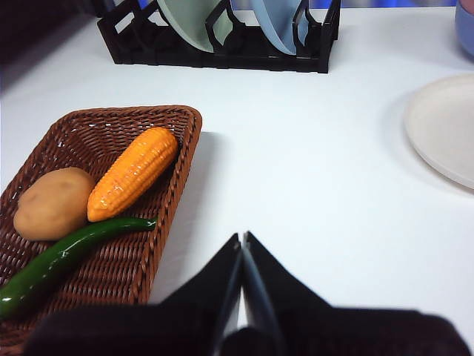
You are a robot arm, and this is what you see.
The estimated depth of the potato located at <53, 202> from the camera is 31.2 centimetres.
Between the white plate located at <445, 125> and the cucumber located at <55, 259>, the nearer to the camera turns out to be the cucumber.
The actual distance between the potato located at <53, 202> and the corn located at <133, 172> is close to 7.6 centimetres.
